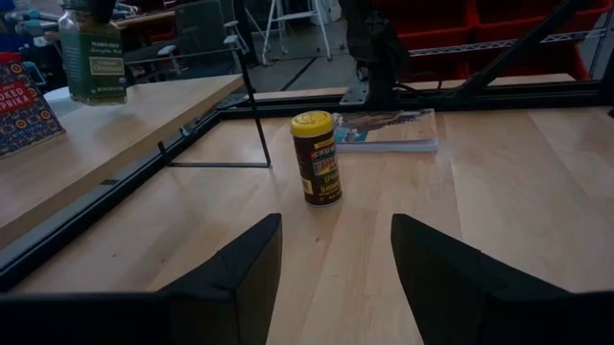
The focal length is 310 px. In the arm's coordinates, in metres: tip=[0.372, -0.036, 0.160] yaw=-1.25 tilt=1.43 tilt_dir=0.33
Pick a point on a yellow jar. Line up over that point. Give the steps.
Yellow jar: at (317, 158)
Spot straight below the gripper: below the image
Gap right in the image ≈ -0.009 m
Gap up in the image ≈ 0.236 m
Image right, in the arm's axes = (cos(yaw), sin(yaw)) = (cos(-1.25), sin(-1.25)) = (0.315, -0.949)
Image up, in the arm's axes = (-sin(yaw), cos(yaw)) = (0.949, 0.315)
Move = gap right × image right + gap up × image up = -0.009 × (0.315, -0.949) + 0.236 × (0.949, 0.315) = (0.221, 0.083) m
Goal = tip + move = (0.372, -0.036) + (0.221, 0.083) = (0.593, 0.047) m
Distance to move = √(0.221² + 0.083²) = 0.236 m
Lined up to begin with (within 0.02 m)? 0.236 ≥ 0.02, so no
